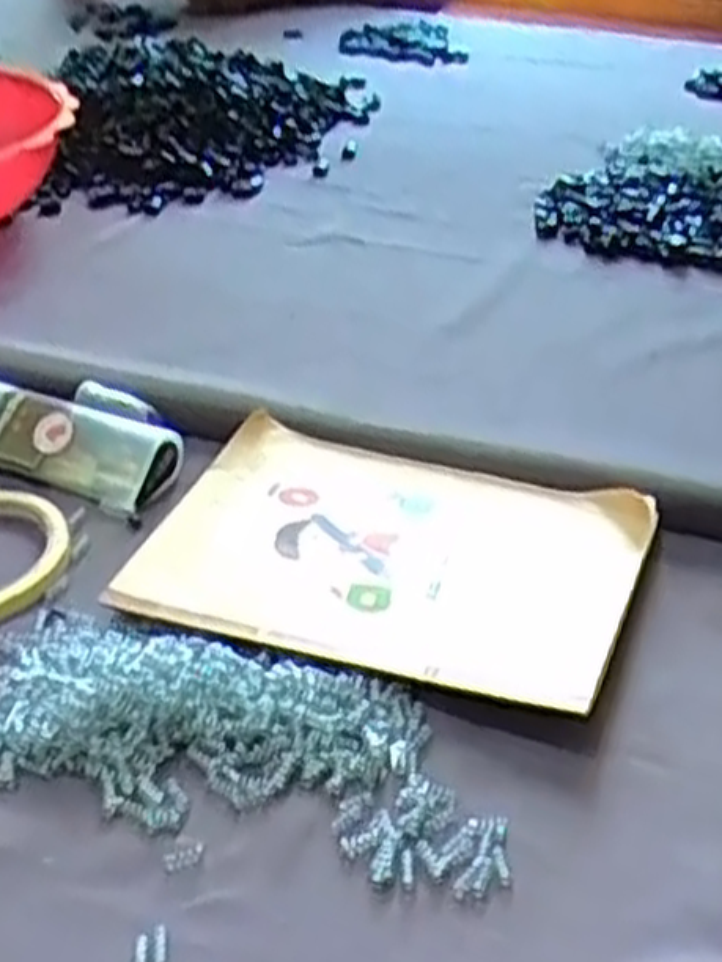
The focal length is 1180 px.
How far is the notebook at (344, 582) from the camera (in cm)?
51.6
